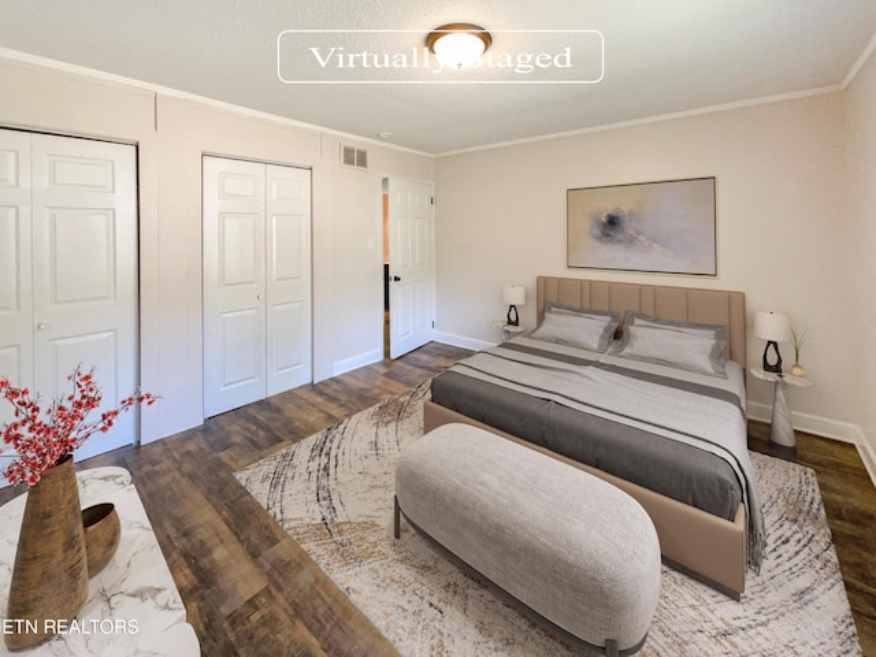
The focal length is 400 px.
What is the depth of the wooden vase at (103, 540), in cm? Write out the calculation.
Opposite edges: (90, 506), (97, 574)
Physical span ~ 19.9 cm
Span in the image = sqrt((97 - 90)**2 + (574 - 506)**2) = 68 px
Distance from the camera = focal length * physical span / span in the image = 400 * 19.9 / 68 = 117.1 cm
